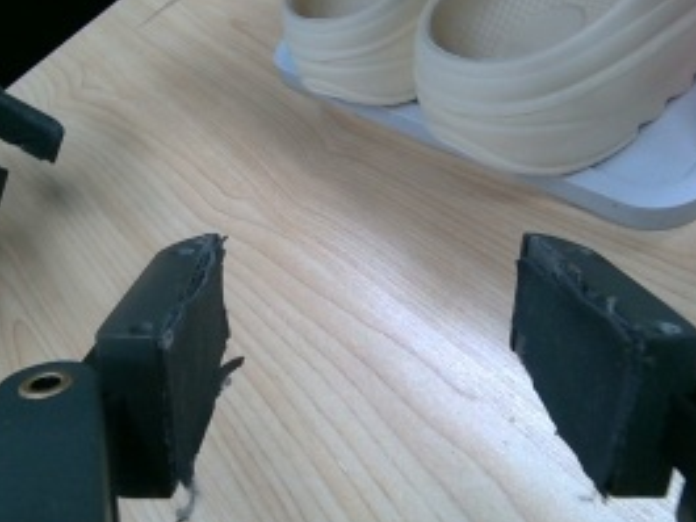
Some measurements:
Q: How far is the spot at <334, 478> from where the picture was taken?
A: 19.7 cm
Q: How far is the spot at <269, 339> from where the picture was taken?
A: 23.7 cm
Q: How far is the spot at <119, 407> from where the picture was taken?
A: 6.8 cm
